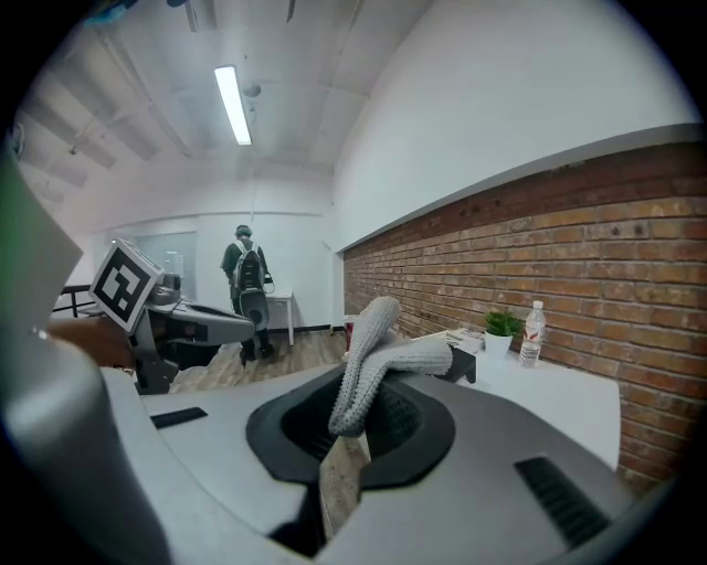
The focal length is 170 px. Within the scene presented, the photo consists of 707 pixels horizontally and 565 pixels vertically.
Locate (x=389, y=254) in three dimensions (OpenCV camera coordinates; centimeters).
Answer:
(30.3, -23.9, 147.6)

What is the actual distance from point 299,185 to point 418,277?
2.785 metres

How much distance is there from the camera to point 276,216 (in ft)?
8.708

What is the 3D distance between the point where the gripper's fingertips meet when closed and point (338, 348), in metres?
2.390

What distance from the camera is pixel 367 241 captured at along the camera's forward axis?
75.92 inches

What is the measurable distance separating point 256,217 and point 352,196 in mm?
1788

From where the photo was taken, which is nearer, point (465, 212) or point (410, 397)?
point (410, 397)

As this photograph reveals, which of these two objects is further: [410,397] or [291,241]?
[291,241]

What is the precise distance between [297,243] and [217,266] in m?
1.486

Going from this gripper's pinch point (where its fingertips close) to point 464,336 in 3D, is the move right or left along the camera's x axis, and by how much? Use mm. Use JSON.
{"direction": "right", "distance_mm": 497}

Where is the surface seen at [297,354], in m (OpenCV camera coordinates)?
(-0.776, 0.990, 2.059)

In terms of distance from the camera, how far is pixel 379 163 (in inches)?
49.71

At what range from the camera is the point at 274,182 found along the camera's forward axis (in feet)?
8.492

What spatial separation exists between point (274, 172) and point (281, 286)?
2097 millimetres

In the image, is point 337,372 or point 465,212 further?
point 465,212

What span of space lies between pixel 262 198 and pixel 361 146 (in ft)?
6.438

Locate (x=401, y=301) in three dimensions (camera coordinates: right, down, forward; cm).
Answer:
(36.6, 16.8, 130.3)

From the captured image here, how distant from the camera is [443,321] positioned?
0.894 m

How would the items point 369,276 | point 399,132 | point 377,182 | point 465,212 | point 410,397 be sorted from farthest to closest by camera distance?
1. point 369,276
2. point 377,182
3. point 399,132
4. point 465,212
5. point 410,397

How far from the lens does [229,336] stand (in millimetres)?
164

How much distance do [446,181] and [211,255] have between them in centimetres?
336.4

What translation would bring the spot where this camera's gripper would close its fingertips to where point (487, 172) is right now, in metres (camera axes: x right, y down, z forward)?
(0.506, -0.463, 0.360)

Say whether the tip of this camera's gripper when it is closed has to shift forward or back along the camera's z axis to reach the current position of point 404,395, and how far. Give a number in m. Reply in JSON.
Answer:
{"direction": "back", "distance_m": 0.041}

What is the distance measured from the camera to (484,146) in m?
0.446

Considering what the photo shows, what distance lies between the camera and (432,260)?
3.215 ft

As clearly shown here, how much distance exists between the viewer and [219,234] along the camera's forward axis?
2.358m

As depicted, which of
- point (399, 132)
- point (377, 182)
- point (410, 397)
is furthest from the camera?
point (377, 182)
